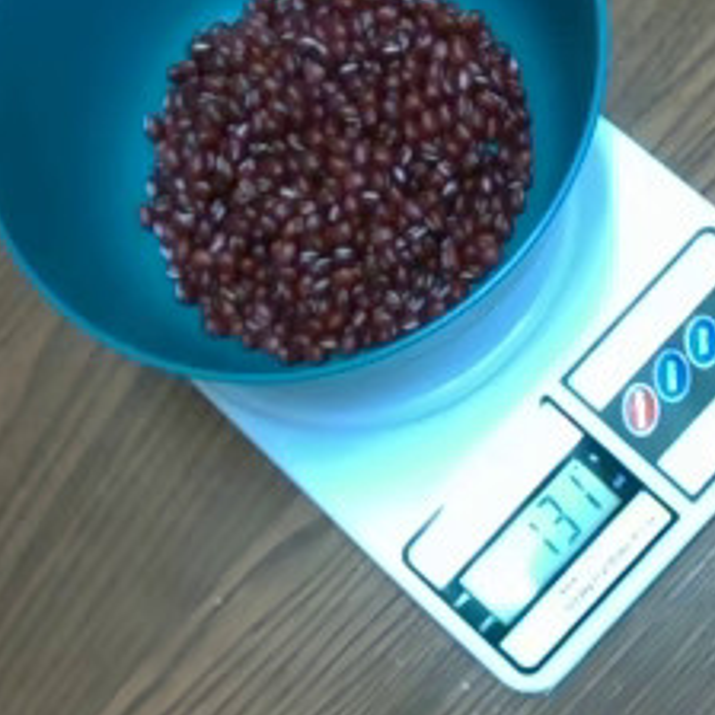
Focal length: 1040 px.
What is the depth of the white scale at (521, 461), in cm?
32.5
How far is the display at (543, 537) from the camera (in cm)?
32.0
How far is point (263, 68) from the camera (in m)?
0.313
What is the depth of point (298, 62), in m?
0.313
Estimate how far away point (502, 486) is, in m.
0.321
